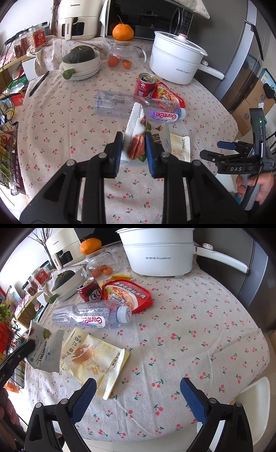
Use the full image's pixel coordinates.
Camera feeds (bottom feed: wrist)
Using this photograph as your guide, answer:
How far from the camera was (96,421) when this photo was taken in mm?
143

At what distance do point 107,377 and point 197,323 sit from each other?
0.199 m

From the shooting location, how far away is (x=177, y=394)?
0.142m

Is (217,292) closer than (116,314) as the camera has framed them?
No

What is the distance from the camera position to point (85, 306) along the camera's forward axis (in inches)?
7.29

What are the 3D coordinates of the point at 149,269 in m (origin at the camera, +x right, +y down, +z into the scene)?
(0.029, -0.226, 0.239)

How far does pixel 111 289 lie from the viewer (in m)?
0.211

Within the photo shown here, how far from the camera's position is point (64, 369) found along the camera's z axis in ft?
0.590

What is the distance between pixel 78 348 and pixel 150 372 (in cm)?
15.4

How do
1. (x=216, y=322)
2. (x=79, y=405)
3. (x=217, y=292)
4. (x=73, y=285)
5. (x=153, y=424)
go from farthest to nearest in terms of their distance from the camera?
(x=73, y=285)
(x=217, y=292)
(x=216, y=322)
(x=153, y=424)
(x=79, y=405)

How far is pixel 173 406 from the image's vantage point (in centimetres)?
13.6

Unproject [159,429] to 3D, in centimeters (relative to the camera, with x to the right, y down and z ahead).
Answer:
(3.1, 12.1, 12.5)

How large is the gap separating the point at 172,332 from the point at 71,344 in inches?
8.29

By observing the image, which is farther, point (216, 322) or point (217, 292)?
point (217, 292)

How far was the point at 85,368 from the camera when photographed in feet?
0.551

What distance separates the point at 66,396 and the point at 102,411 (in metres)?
0.096

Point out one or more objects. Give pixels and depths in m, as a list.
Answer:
- yellow wrapper (93,361): 0.186 m
- table (198,331): 0.175 m

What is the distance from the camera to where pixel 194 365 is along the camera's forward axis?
15.3 cm
